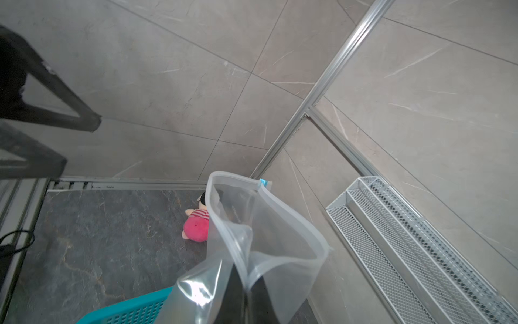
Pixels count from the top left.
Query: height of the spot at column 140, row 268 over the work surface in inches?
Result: 0.0
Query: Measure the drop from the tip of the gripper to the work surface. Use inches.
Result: 17.8
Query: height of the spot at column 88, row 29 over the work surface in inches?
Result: 14.4
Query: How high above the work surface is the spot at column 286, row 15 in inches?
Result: 23.0
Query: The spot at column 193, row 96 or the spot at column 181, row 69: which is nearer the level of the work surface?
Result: spot at column 193, row 96
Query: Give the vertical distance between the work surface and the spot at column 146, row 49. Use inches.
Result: 14.7
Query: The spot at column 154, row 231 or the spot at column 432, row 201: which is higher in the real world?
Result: spot at column 432, row 201
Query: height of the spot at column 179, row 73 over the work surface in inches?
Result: 13.7
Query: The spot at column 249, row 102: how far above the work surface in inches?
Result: 13.6
